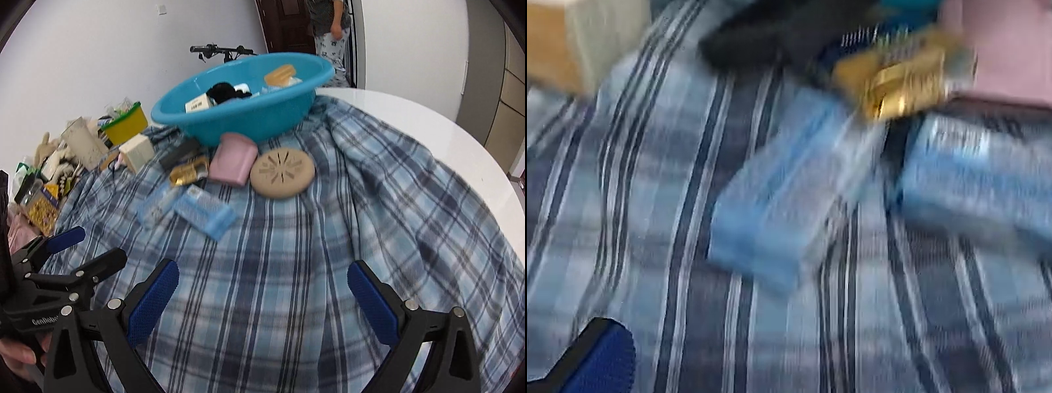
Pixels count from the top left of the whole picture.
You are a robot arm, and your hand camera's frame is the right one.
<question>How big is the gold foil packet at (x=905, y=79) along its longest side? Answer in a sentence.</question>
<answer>I'd say 5.8 centimetres.</answer>
